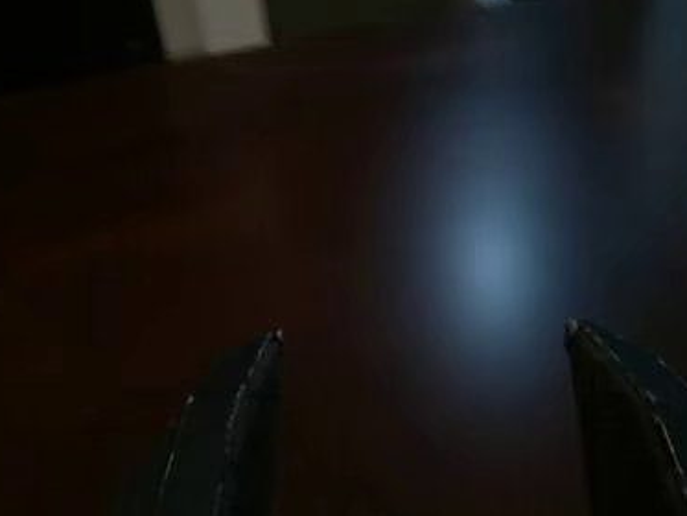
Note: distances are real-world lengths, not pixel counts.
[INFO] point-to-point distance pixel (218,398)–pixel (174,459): 11 mm
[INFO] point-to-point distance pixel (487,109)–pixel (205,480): 453 mm
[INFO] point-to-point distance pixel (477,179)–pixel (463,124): 73 mm
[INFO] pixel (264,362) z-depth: 100 mm
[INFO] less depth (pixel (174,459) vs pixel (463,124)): Pixel (174,459)
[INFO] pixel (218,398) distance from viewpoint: 90 mm
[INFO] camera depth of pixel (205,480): 77 mm
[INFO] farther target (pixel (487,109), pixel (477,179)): Pixel (487,109)
